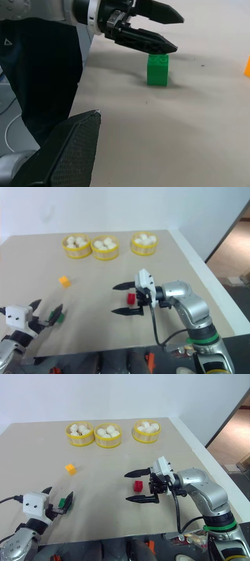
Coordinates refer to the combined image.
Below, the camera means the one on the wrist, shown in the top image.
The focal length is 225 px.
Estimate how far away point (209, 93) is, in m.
0.320
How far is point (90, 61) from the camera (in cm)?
37.9
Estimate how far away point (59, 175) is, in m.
0.061
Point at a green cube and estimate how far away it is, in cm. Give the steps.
Pixel: (157, 70)
Edges: (146, 70), (167, 70)
Apparent span = 167 - 146 = 21 px
Physical span ≈ 3.0 cm
Depth = focal length * physical span / apparent span = 225 * 3.0 / 21 = 32.1 cm
